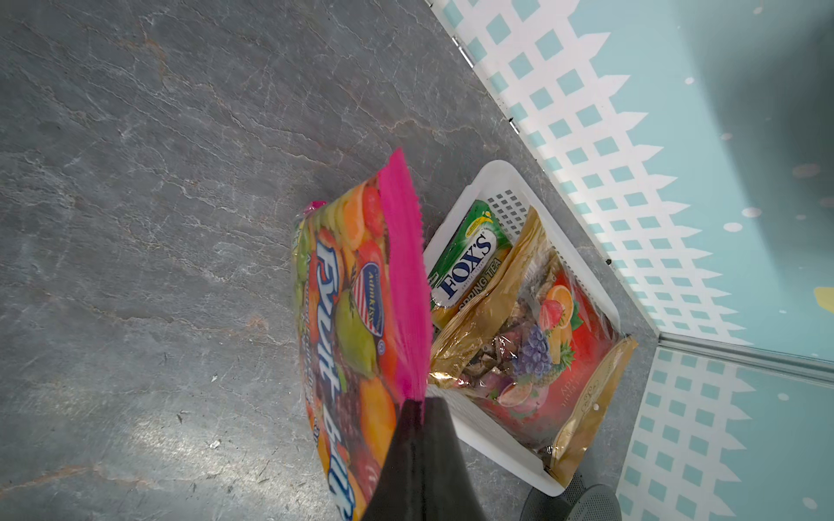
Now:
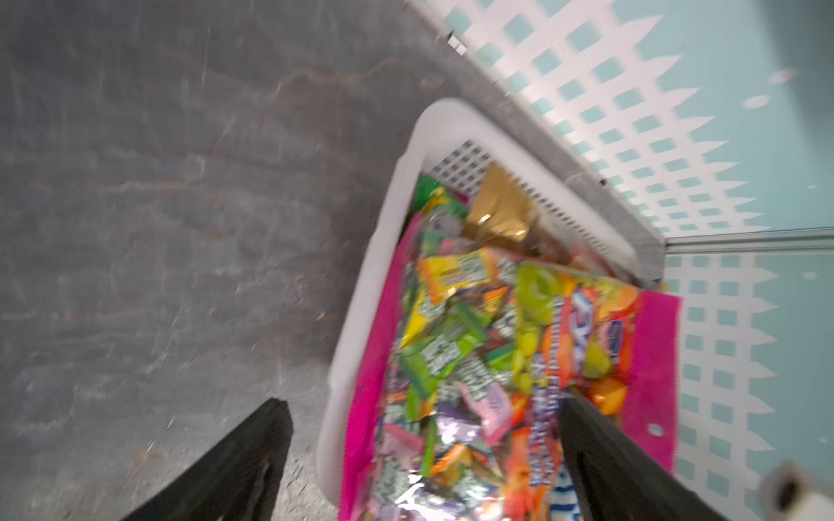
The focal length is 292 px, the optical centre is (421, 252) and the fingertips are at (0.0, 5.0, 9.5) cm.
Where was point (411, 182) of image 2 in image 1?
[470, 202]
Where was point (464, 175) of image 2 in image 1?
[502, 212]
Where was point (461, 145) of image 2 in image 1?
[504, 191]
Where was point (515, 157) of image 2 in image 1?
[542, 214]
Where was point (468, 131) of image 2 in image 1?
[511, 184]
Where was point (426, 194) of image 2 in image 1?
[479, 212]
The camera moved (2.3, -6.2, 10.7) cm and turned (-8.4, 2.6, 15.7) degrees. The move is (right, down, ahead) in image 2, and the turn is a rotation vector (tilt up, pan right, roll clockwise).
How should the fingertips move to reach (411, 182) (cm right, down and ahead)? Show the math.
In image 1: (470, 202)
Lens distortion: small
Without the rotation = (470, 202) rotated by (8.4, -2.6, -15.7) degrees = (436, 147)
Disparity in y = 147 - 182 = -35 px
Pixels from centre = 147 - 252 = -105 px
Depth = (focal length * move down - pixels from centre * move ahead) / disparity = (292 * (-6.2) - (-105) * 10.7) / (-35) = (-1810.4 - (-1123.5)) / (-35) = -686.9 / (-35) = 19.6 cm
Right of the camera ≈ -0.7 cm
Down from the camera ≈ -4.4 cm
From the fingertips = (right, down, depth) - fingertips = (-0.7, -4.4, 19.6) - (0.0, 5.0, 9.5) = (-0.7, -9.4, 10.1) cm
If I closed now, would that point be between the fingertips? no
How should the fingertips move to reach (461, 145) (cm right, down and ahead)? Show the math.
In image 1: (504, 191)
Lens distortion: small
Without the rotation = (504, 191) rotated by (8.4, -2.6, -15.7) degrees = (467, 126)
Disparity in y = 126 - 145 = -19 px
Pixels from centre = 126 - 252 = -126 px
Depth = (focal length * move down - pixels from centre * move ahead) / disparity = (292 * (-6.2) - (-126) * 10.7) / (-19) = (-1810.4 - (-1348.2)) / (-19) = -462.2 / (-19) = 24.3 cm
Right of the camera ≈ 3.3 cm
Down from the camera ≈ -8.3 cm
From the fingertips = (right, down, depth) - fingertips = (3.3, -8.3, 24.3) - (0.0, 5.0, 9.5) = (3.3, -13.3, 14.8) cm
If I closed now, would that point be between the fingertips? no
